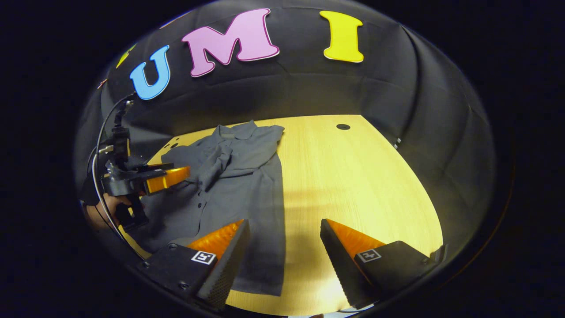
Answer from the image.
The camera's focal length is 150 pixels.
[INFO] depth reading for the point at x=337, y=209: 23 cm
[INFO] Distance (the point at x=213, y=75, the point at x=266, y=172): 48 cm
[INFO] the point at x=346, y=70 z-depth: 39 cm
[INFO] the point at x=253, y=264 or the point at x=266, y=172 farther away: the point at x=266, y=172
